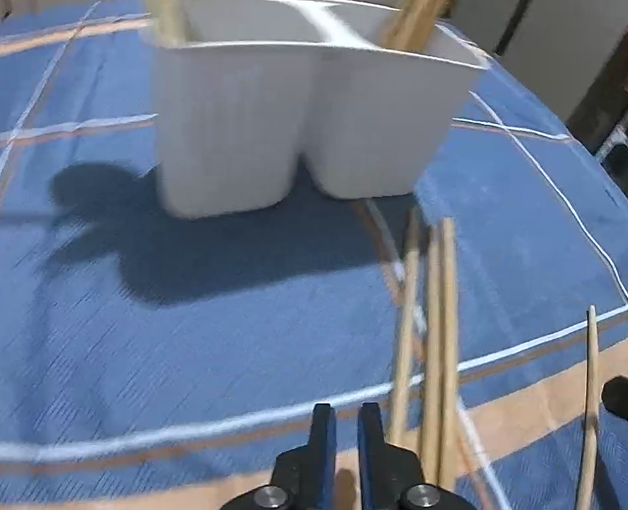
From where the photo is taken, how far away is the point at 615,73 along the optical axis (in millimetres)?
1031

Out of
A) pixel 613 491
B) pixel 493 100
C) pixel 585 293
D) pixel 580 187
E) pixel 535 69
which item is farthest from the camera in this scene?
pixel 535 69

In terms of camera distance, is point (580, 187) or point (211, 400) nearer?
point (211, 400)

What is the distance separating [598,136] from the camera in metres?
1.30

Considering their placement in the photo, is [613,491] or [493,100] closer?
[613,491]

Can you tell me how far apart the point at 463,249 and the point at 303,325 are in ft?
0.35

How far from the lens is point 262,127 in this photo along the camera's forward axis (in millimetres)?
162

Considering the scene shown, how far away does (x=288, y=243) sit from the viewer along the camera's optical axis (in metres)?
0.20

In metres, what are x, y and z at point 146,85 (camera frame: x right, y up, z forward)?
(-0.126, 0.130, 0.270)

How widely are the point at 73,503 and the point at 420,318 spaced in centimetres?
16.5

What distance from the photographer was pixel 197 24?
0.548 feet

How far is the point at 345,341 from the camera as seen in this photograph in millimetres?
167

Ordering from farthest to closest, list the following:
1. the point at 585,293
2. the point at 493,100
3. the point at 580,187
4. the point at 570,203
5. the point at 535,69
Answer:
the point at 535,69 → the point at 493,100 → the point at 580,187 → the point at 570,203 → the point at 585,293

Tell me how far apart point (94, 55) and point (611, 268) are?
0.46 meters

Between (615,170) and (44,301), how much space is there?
1903 millimetres

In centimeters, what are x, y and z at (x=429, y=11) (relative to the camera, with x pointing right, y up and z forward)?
(6.0, 13.9, 19.3)

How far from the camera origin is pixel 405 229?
0.716 feet

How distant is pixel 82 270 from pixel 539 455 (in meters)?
0.22

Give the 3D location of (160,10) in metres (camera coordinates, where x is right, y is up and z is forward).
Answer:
(-0.062, 0.099, 0.133)

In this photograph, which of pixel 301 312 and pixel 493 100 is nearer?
pixel 301 312

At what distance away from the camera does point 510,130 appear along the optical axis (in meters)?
0.34

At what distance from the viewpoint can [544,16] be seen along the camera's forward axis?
1.19 metres

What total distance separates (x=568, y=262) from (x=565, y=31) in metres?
1.42
